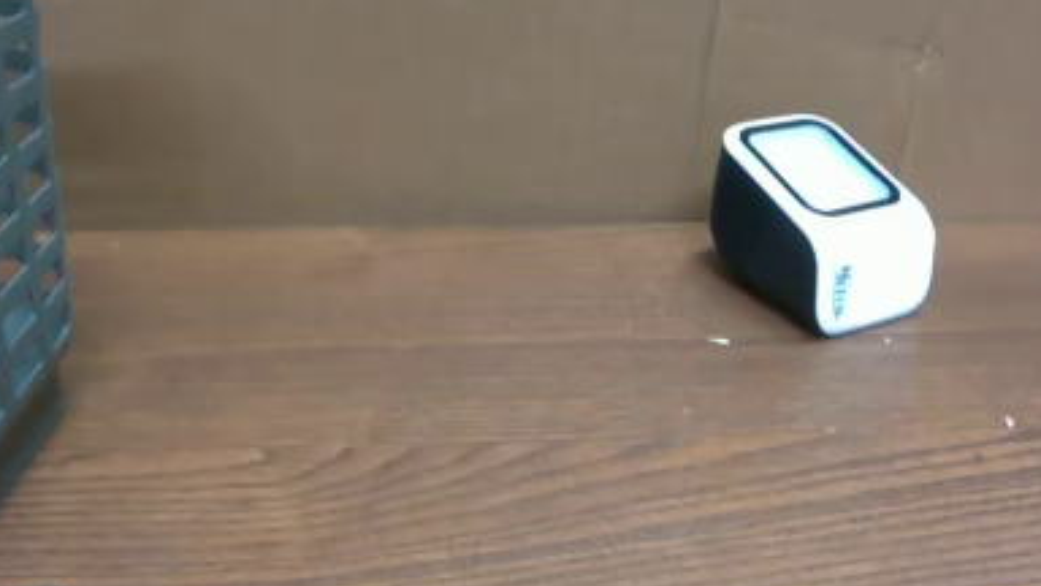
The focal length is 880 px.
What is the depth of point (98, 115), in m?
0.58
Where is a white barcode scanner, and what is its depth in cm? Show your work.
Location: (825, 234)
Edge pixels: (725, 146), (912, 311)
Size in the image = sqrt((912 - 725)^2 + (311 - 146)^2) = 249 px
Actual size ≈ 14.2 cm
Distance from the camera = focal length * actual size / size in the image = 880 * 14.2 / 249 = 50.2 cm
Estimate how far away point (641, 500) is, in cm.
37.1
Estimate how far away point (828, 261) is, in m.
0.47
